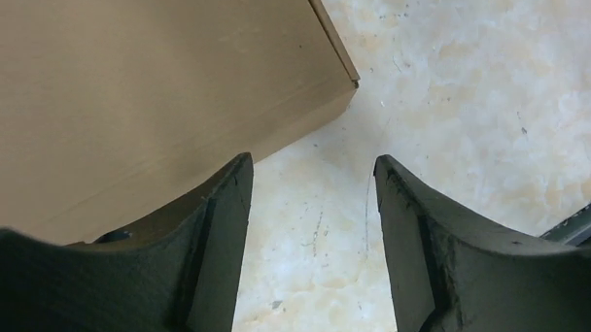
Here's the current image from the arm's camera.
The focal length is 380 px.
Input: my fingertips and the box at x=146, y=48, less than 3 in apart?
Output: No.
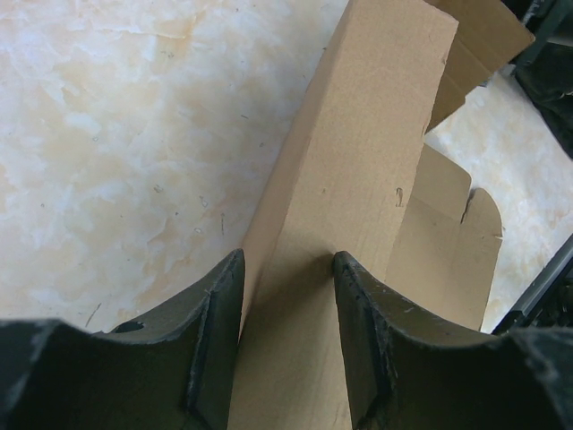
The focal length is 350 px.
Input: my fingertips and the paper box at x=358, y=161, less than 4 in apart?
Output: Yes.
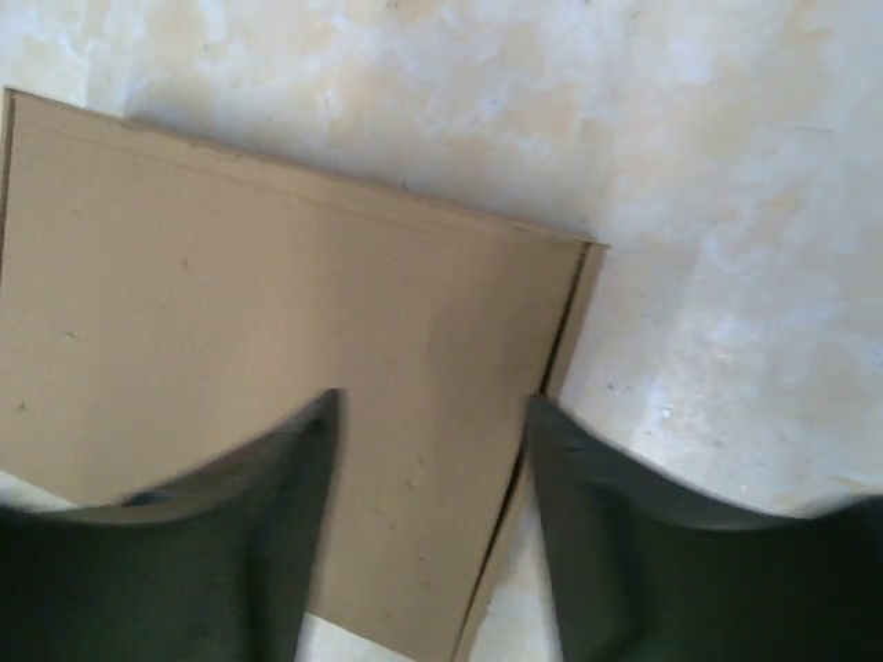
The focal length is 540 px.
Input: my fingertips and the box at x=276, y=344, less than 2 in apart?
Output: No.
